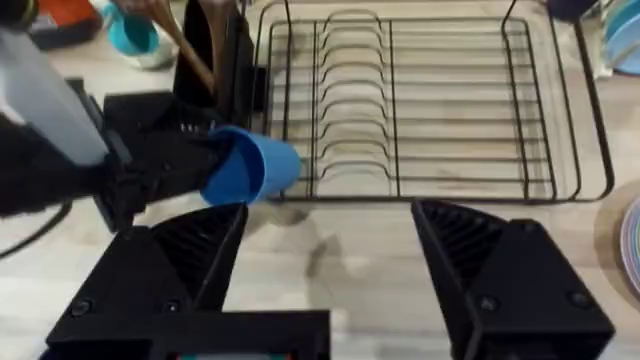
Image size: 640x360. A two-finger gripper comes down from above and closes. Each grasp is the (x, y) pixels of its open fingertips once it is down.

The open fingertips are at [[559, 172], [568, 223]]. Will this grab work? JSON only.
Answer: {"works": true}

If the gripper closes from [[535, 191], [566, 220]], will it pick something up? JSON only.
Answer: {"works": true}

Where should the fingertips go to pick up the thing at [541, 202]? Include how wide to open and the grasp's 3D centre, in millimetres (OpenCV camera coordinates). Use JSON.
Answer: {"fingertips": [[543, 190], [552, 218]], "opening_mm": 33, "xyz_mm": [256, 34, 420]}

